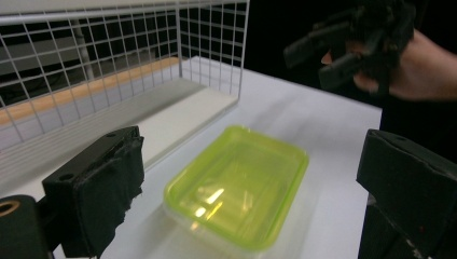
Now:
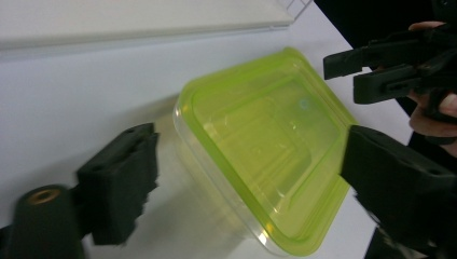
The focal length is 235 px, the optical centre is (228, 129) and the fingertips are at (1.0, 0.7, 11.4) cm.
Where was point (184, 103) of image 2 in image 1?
[169, 202]
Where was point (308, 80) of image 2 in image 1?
[252, 139]
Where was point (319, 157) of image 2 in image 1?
[292, 182]
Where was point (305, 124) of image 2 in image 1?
[270, 169]
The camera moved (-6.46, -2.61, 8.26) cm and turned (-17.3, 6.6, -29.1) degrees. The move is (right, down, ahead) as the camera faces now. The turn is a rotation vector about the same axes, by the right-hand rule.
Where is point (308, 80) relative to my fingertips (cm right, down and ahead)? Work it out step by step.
In image 1: (252, 139)
Lens distortion: small
Without the rotation = (252, 139) rotated by (17.3, -6.6, 29.1) degrees = (236, 74)
Shift in x = 236 - 308 = -72 px
Pixels from centre = 236 - 228 = 8 px
Depth = (focal length * move right - pixels from centre * move ahead) / shift = (235 * (-6.46) - 8 * 8.26) / (-72) = (-1518.1 - 66.08) / (-72) = -1584.18 / (-72) = 22.0 cm
Right of the camera = (x - centre x) * depth / focal length = (308 - 228) * 22.0 / 235 = 7.5 cm
Down from the camera = (y - centre y) * depth / focal length = (80 - 129) * 22.0 / 235 = -4.6 cm
Offset = (right, down, depth) - fingertips = (7.5, -4.6, 22.0) - (1.0, 0.7, 11.4) = (6.5, -5.3, 10.6) cm
Would closing now pinch that exact spot? no
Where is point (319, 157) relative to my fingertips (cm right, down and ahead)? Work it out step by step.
In image 1: (292, 182)
Lens distortion: small
Without the rotation = (292, 182) rotated by (17.3, -6.6, 29.1) degrees = (248, 129)
Shift in x = 248 - 319 = -71 px
Pixels from centre = 248 - 228 = 20 px
Depth = (focal length * move right - pixels from centre * move ahead) / shift = (235 * (-6.46) - 20 * 8.26) / (-71) = (-1518.1 - 165.2) / (-71) = -1683.3 / (-71) = 23.7 cm
Right of the camera = (x - centre x) * depth / focal length = (319 - 228) * 23.7 / 235 = 9.2 cm
Down from the camera = (y - centre y) * depth / focal length = (157 - 129) * 23.7 / 235 = 2.8 cm
Offset = (right, down, depth) - fingertips = (9.2, 2.8, 23.7) - (1.0, 0.7, 11.4) = (8.2, 2.1, 12.3) cm
Would closing now pinch that exact spot? no
